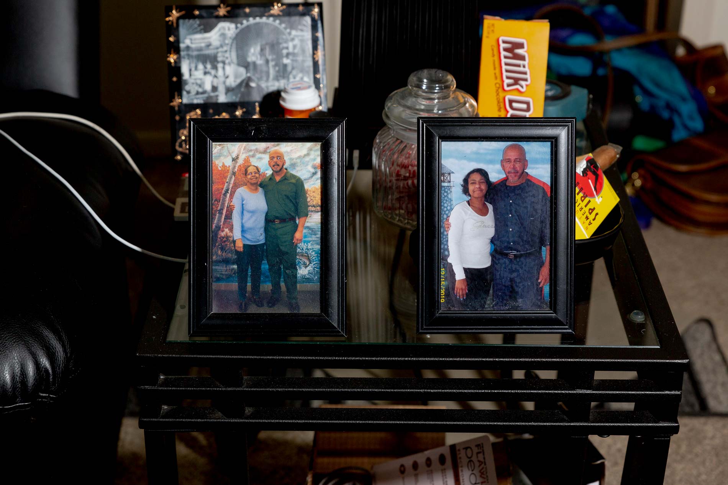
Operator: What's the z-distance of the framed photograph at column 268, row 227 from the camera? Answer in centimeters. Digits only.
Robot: 96.7
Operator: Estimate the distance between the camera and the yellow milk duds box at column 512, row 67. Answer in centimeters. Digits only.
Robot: 115.0
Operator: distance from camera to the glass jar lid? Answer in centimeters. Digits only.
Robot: 108.6
